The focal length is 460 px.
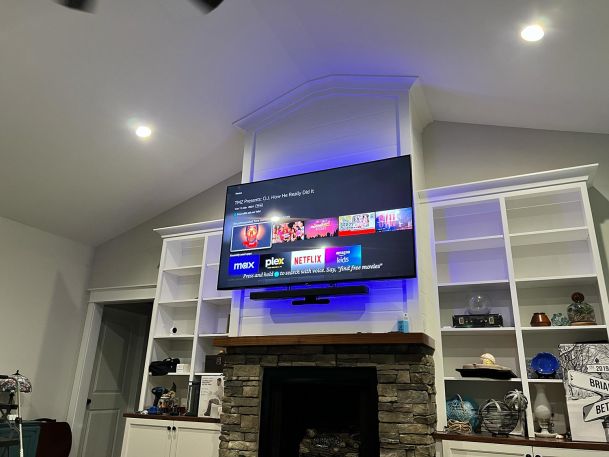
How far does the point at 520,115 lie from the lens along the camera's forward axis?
149 inches

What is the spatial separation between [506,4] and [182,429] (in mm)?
4043

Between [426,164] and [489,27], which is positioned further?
[426,164]

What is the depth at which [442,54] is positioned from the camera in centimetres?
341

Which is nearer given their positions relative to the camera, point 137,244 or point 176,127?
point 176,127

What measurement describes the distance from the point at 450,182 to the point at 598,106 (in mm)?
1224

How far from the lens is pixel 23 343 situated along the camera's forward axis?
4930 mm

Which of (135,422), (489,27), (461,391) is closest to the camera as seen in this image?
(489,27)

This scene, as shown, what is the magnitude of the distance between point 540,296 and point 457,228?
2.74ft

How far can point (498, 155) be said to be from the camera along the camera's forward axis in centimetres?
400

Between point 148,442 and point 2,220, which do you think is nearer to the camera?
point 148,442

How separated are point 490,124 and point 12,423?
16.9 feet

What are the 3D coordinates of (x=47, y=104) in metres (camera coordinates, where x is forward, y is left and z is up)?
(3.87, 2.17, 1.05)

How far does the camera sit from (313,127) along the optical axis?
14.2ft

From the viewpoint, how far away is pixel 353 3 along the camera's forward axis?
3.15 m

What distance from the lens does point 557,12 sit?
2.72 meters

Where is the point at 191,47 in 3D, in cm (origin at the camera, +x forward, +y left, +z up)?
(363, 89, 143)

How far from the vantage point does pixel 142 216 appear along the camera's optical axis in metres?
5.57

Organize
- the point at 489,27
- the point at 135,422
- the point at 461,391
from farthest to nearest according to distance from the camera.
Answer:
the point at 135,422
the point at 461,391
the point at 489,27

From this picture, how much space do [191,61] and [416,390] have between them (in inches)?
120

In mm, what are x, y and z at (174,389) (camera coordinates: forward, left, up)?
(4684, 1327, -1644)

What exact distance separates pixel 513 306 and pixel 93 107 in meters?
3.78

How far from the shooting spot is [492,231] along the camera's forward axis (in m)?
3.81
